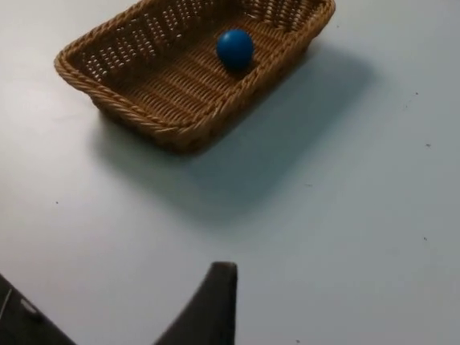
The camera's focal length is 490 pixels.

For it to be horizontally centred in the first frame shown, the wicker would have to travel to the right.
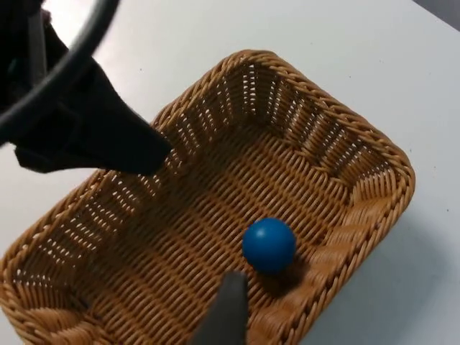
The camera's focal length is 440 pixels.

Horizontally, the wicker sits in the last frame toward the left.
